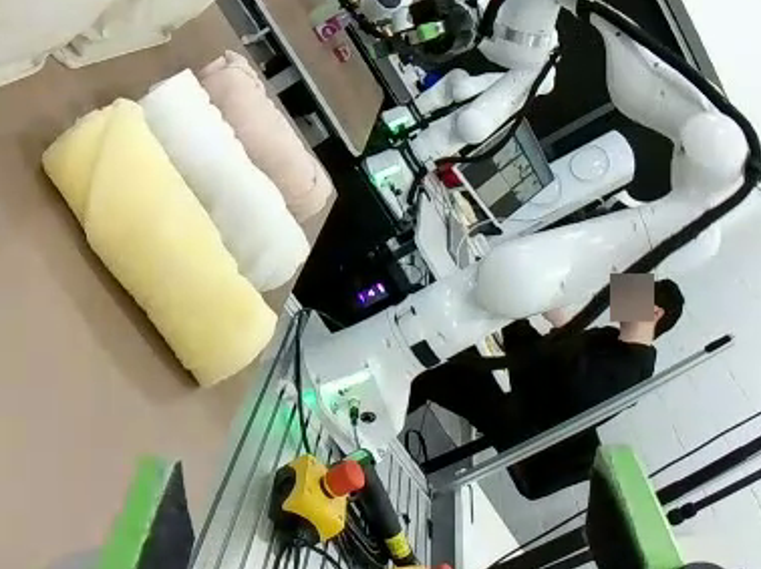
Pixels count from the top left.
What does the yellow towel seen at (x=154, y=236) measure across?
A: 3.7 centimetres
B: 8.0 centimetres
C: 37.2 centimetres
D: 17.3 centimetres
B
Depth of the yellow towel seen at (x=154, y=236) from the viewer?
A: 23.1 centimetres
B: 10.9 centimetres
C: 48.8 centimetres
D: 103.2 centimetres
C
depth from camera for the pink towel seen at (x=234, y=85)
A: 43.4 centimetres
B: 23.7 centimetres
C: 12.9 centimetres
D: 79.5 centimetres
D
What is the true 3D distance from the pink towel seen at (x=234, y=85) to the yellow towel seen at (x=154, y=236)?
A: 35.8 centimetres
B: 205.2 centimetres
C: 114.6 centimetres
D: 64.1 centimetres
A
